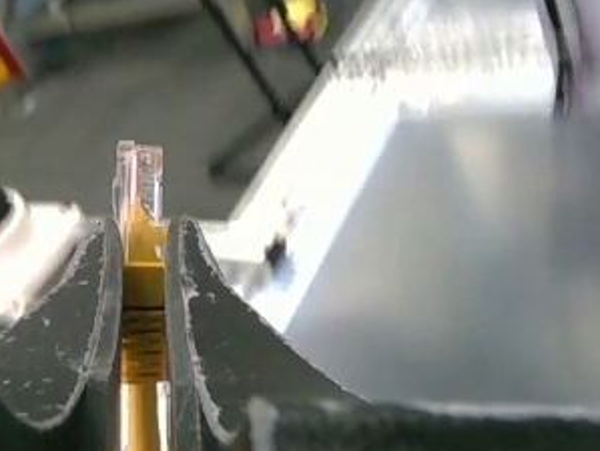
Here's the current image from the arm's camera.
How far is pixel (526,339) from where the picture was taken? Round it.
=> 61 centimeters
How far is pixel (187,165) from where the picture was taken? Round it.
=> 250 centimeters
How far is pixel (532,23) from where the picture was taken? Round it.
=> 90 centimeters
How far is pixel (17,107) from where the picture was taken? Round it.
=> 344 centimeters
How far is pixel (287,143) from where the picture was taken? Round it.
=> 92 centimeters
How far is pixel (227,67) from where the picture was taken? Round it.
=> 291 centimeters
